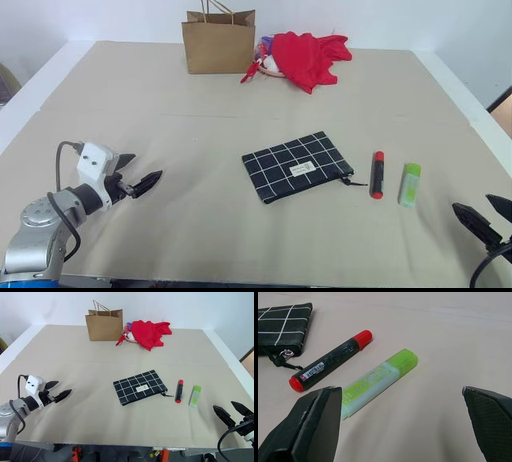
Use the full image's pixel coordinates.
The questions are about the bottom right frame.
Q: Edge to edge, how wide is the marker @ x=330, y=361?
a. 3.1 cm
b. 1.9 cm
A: b
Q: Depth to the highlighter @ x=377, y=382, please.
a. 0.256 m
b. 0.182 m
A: b
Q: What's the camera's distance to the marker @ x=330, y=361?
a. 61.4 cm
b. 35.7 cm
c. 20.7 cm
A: c
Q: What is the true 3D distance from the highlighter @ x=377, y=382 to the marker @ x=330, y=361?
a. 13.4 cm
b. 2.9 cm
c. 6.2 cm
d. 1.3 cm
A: c
